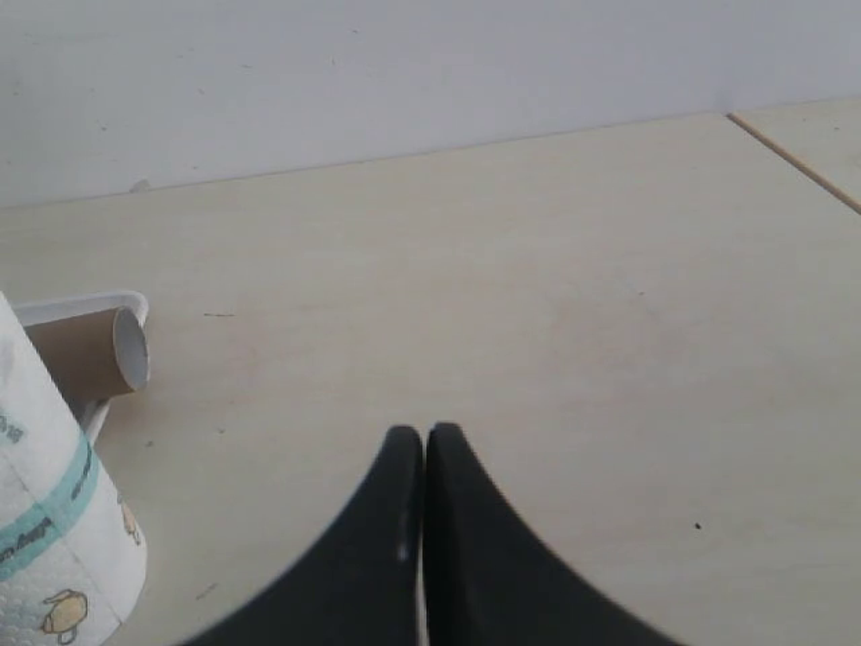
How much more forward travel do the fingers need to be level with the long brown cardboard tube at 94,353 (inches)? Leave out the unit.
9.1
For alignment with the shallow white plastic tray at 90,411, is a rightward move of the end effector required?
no
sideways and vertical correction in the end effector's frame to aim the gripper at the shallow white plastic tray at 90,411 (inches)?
left 7.7, then down 5.1
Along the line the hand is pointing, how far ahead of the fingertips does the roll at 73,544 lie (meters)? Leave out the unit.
0.112
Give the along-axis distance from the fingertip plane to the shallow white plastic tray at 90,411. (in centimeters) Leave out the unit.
24.7
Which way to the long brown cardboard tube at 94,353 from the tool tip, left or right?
left
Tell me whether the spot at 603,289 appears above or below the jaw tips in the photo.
above
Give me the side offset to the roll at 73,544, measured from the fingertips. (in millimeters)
left 138
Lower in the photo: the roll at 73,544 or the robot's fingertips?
the roll at 73,544
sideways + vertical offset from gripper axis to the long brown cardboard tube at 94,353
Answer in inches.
left 7.1, then down 3.4
